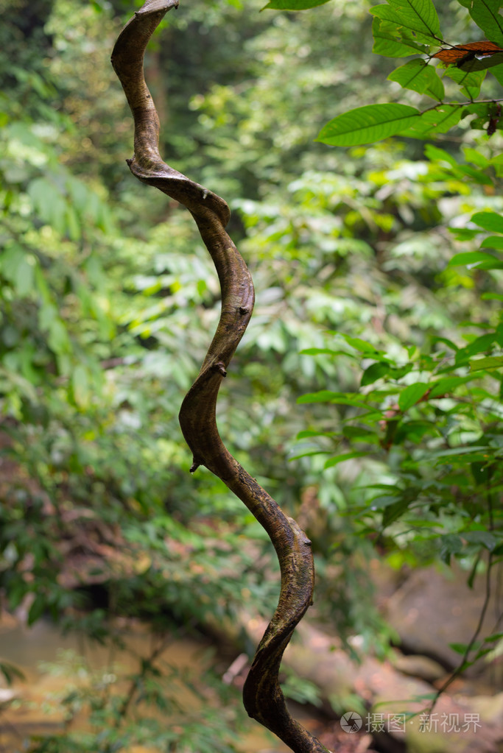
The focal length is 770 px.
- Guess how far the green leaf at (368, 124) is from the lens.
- 0.888 meters
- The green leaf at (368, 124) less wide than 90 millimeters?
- yes
